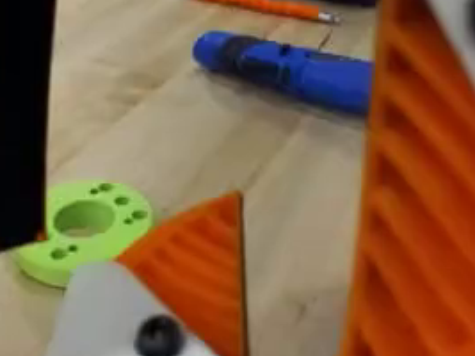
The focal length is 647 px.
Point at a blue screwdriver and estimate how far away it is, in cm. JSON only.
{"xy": [283, 68], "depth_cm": 56.8}
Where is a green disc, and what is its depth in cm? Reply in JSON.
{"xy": [84, 228], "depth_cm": 42.8}
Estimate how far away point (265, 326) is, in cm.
36.8
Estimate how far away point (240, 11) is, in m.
0.755
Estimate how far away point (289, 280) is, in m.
0.400
